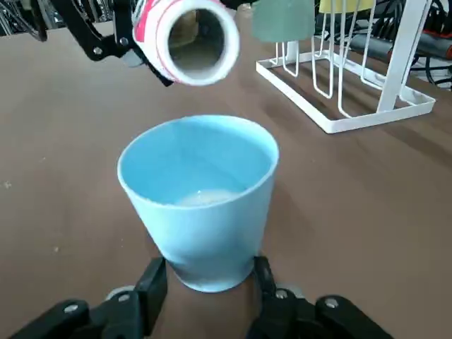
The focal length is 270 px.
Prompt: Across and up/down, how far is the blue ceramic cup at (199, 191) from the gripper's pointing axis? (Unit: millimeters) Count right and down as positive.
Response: [-9, -39]

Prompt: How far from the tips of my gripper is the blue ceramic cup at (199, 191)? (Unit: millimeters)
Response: 46

